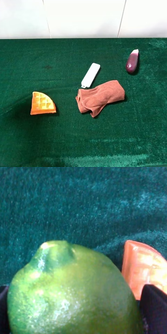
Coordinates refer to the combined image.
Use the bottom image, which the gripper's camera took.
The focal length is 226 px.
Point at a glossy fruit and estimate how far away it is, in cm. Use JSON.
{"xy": [71, 291], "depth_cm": 8.8}
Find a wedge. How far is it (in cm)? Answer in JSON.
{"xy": [148, 272], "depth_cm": 30.0}
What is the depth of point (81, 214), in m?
0.299
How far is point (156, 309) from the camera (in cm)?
9.4
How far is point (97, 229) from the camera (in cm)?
30.8
